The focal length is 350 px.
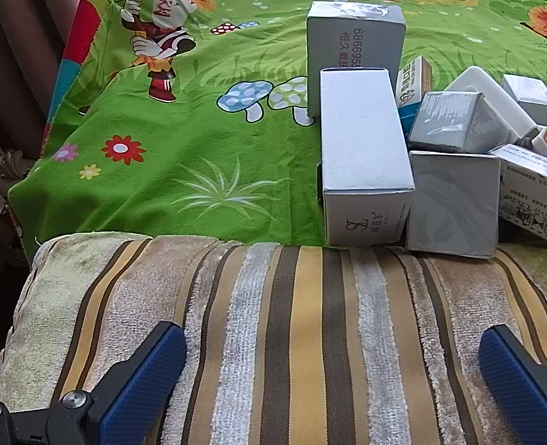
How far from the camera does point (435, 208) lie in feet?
0.448

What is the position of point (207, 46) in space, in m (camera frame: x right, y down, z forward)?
(-0.081, -0.196, 0.357)

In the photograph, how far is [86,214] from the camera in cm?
22.2

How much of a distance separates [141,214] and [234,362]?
0.466 ft

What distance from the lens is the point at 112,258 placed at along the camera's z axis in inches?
6.13

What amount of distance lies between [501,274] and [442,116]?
9.4cm

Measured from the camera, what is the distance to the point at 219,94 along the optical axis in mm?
299

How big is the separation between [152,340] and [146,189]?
0.480 feet

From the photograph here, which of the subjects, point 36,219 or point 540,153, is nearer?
point 540,153

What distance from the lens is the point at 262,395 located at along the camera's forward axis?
94 mm

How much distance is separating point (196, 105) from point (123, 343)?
228 mm

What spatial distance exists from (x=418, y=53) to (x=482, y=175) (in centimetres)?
26.3

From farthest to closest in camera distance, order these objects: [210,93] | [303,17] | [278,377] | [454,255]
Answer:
[303,17], [210,93], [454,255], [278,377]

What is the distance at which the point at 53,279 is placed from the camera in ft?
0.484

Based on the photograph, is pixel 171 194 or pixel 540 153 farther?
pixel 171 194

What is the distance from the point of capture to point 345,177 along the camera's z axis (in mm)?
133

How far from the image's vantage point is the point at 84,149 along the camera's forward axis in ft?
0.810

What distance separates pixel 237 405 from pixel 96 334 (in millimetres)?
64

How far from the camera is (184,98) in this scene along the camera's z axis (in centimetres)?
30.6

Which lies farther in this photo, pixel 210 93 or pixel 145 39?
pixel 145 39

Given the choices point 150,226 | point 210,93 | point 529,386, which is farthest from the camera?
point 210,93

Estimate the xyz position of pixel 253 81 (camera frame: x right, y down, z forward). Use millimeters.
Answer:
(-22, -131, 313)

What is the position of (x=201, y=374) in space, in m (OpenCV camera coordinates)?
(-0.024, 0.048, 0.103)
